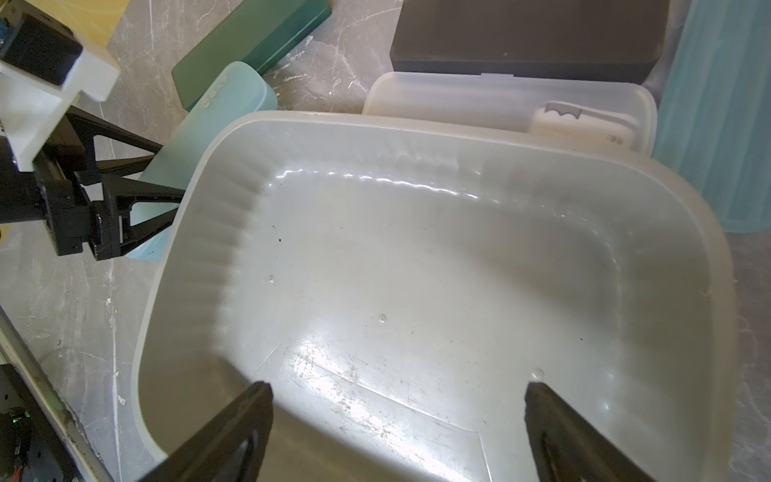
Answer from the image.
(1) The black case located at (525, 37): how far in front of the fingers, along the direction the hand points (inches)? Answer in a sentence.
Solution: Ignoring sideways offset, the black case located at (525, 37) is ahead of the fingertips along the gripper's pointing direction by 7.7 in.
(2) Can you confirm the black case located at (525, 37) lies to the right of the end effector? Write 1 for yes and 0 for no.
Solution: 1
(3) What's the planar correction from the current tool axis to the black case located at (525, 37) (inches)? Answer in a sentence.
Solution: In gripper coordinates, pointing the fingers straight at the black case located at (525, 37) calls for a shift of 4.0 in to the right and 5.0 in up.
